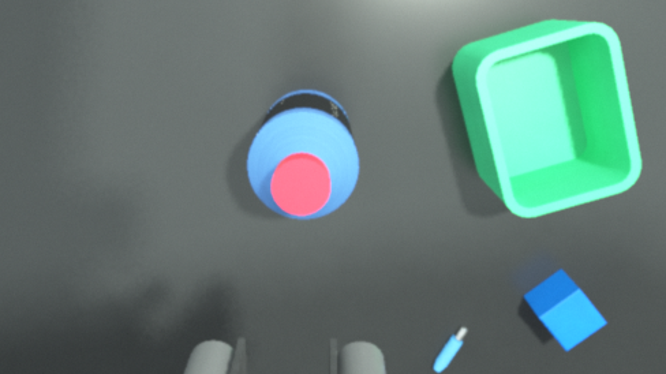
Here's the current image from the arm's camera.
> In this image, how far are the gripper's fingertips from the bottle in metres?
0.152
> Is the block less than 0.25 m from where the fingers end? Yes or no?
No.
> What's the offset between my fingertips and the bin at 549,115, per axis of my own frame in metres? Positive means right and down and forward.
0.169, -0.005, 0.275
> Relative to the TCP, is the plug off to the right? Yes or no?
Yes.
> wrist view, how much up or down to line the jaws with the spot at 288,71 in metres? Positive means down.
-0.036
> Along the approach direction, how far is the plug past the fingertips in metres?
0.260
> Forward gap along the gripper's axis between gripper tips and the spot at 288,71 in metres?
0.278
